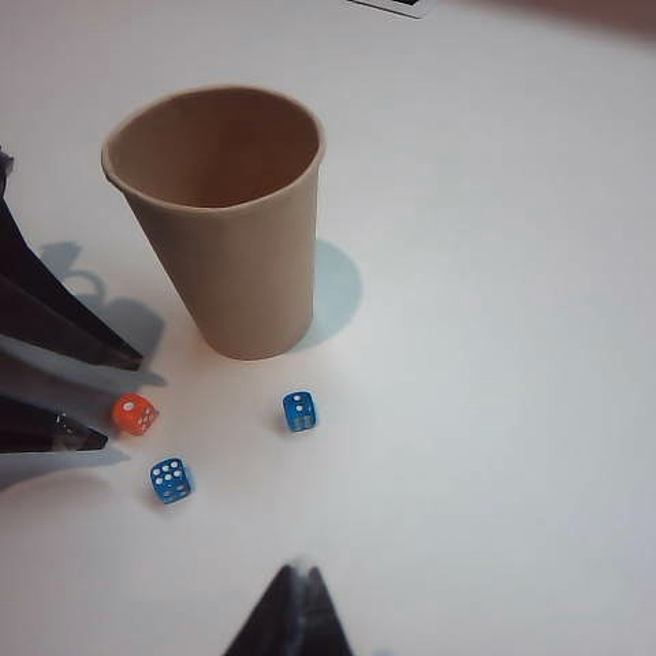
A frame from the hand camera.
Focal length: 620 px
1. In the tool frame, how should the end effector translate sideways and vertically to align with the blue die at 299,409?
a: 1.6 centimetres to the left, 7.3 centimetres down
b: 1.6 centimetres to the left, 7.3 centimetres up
a: 1.6 centimetres to the left, 7.3 centimetres down
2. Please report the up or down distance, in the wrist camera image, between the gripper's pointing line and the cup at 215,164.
0.4 centimetres up
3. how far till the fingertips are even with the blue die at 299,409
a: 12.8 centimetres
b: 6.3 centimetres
a: 12.8 centimetres
